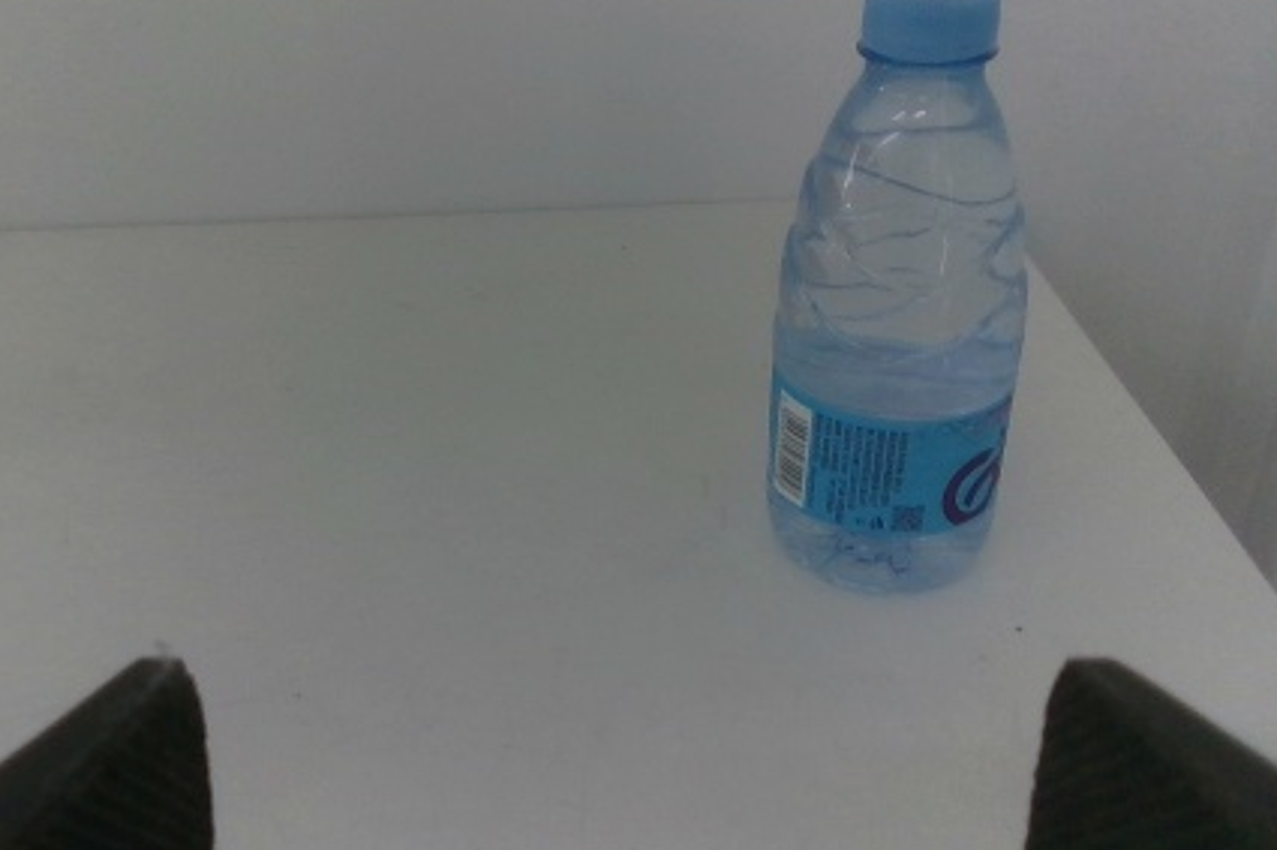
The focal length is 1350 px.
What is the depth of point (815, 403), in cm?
36.5
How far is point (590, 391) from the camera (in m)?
0.504
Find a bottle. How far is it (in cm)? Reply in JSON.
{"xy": [899, 289], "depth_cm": 34.3}
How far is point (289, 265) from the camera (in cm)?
60.5
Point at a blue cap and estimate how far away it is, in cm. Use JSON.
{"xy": [926, 7], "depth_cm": 30.9}
